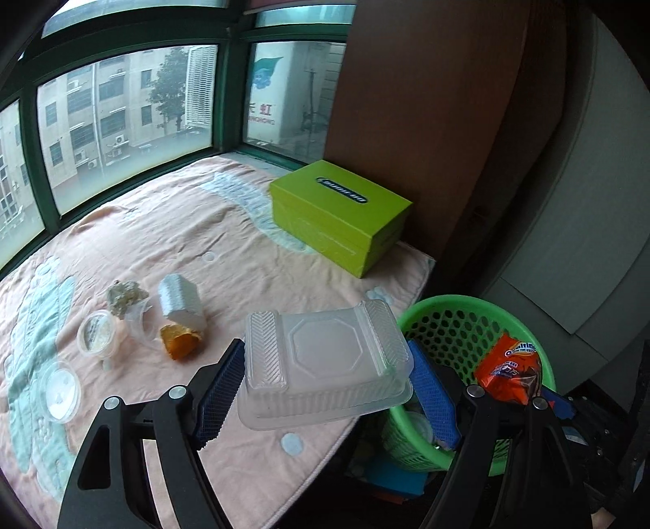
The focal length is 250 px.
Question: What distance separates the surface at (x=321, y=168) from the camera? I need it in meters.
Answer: I'd say 0.445 meters.

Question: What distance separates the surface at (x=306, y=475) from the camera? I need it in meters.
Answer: I'd say 0.187 meters.

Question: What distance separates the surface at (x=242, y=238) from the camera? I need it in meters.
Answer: I'd say 0.417 meters.

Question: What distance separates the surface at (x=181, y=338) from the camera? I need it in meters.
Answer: I'd say 0.246 meters.

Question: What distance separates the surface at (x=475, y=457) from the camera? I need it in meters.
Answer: I'd say 0.043 meters.

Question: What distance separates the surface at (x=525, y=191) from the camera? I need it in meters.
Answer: I'd say 0.511 meters.

